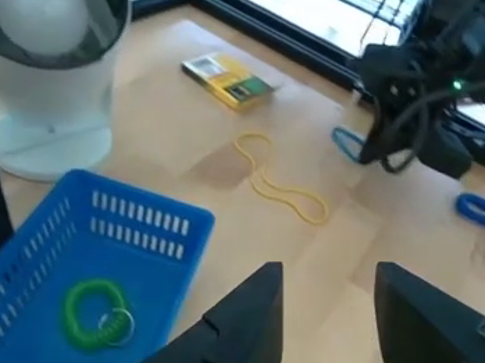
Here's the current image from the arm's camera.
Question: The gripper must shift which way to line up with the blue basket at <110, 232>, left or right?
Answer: left

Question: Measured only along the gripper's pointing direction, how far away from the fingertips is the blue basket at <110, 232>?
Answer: about 9.0 in

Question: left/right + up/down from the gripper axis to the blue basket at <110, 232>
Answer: 5.9 in left, 3.4 in down

